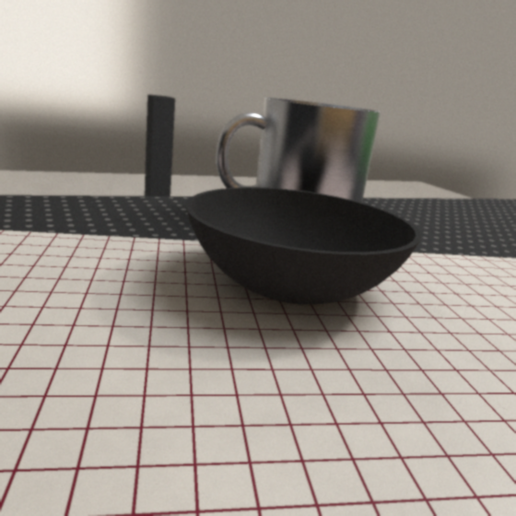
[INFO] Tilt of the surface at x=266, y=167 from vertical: 0 degrees
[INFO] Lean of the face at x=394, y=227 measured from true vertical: 19 degrees
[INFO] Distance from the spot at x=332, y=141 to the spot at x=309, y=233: 0.08 m
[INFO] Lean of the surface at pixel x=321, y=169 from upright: 1 degree
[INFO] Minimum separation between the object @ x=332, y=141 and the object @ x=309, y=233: 0.04 m
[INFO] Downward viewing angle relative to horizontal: 20 degrees
